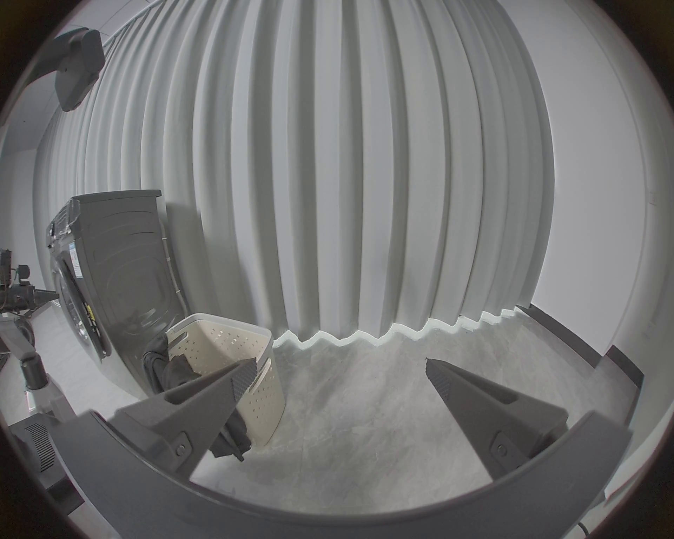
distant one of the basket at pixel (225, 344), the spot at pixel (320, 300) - the spot at pixel (320, 300)
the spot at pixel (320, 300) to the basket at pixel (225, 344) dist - 48.8 cm
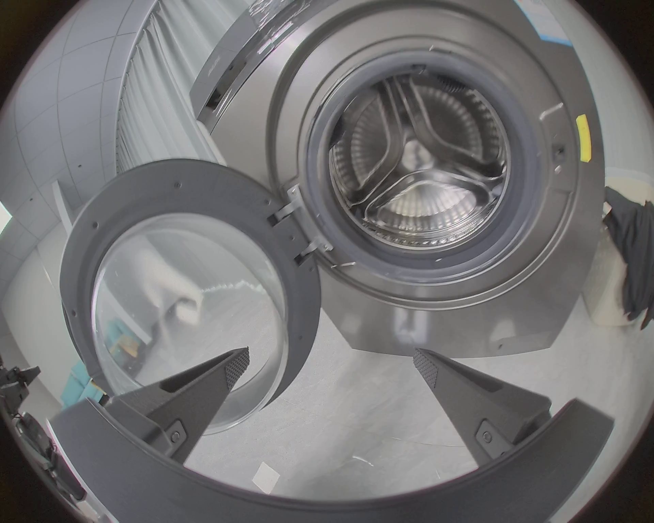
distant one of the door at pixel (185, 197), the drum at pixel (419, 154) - the drum
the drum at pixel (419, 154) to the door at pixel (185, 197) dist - 51.1 cm
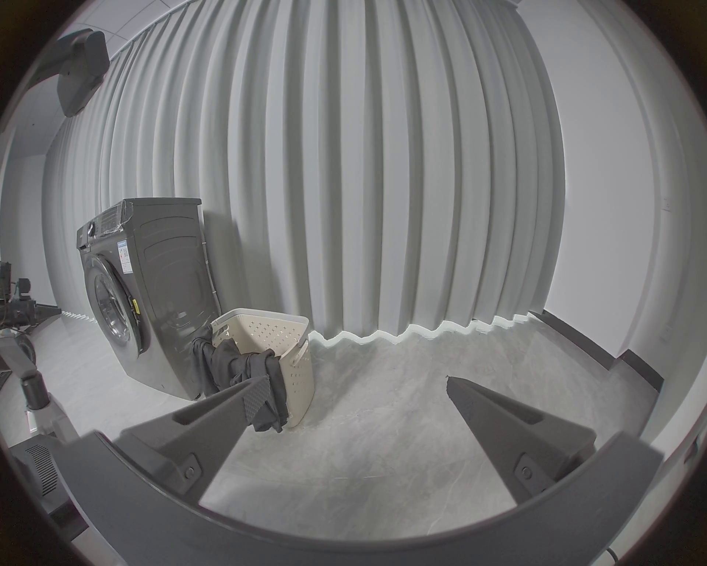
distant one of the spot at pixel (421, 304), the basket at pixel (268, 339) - the spot at pixel (421, 304)
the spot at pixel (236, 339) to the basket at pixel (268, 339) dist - 14.4 cm
